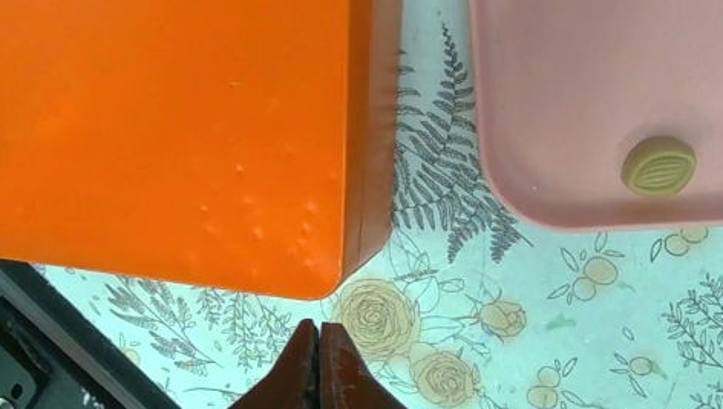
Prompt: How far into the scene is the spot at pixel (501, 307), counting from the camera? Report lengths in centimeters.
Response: 28.3 centimeters

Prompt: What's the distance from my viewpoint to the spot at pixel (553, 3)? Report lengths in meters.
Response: 0.256 meters

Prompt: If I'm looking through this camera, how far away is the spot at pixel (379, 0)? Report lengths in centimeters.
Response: 23.5 centimeters

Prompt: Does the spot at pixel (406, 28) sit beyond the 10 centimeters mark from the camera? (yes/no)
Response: Yes

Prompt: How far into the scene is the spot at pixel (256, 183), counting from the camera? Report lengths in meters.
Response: 0.228 meters

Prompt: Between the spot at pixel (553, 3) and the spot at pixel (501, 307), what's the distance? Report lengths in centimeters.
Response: 12.2 centimeters

